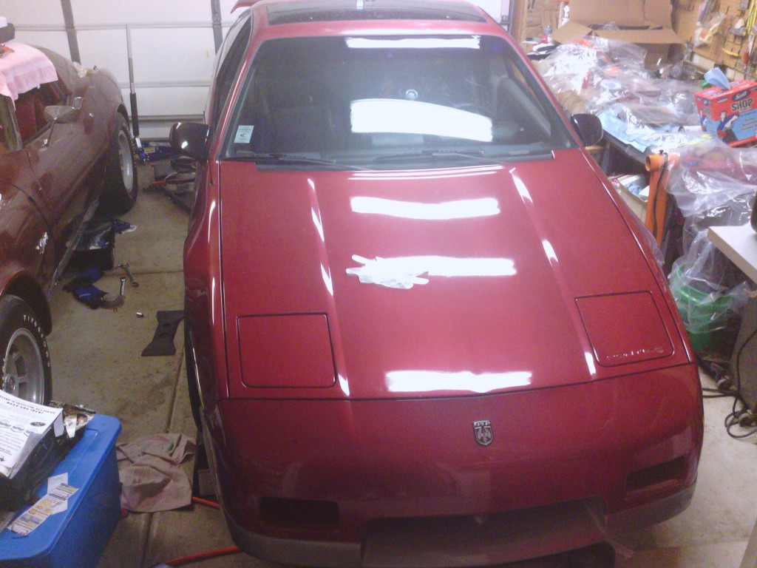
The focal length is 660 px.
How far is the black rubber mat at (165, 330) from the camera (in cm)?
358.2
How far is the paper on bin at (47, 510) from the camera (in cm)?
200.2
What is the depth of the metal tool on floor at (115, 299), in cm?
388.9
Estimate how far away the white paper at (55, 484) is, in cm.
210.9
